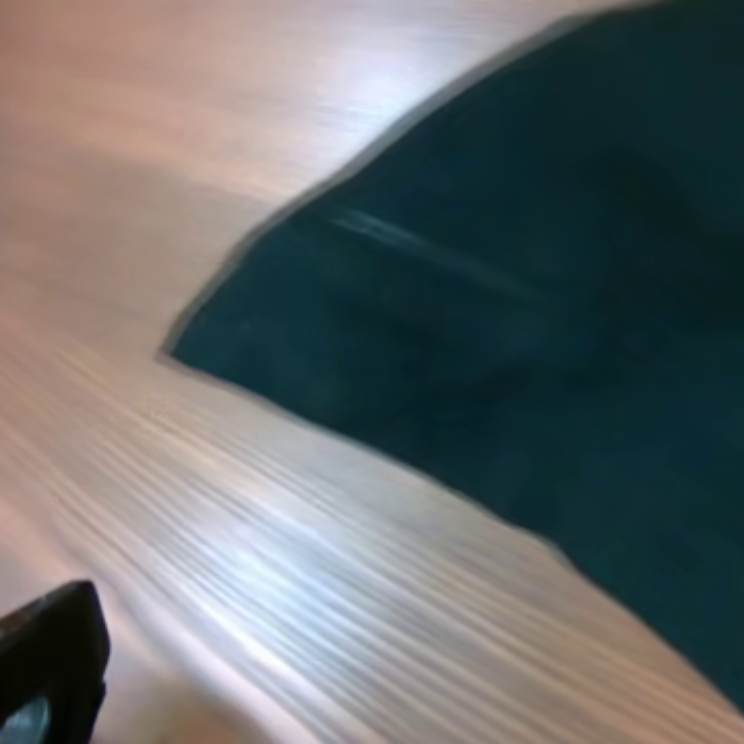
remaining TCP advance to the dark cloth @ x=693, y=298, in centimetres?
17.8 centimetres
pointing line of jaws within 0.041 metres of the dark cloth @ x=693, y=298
No
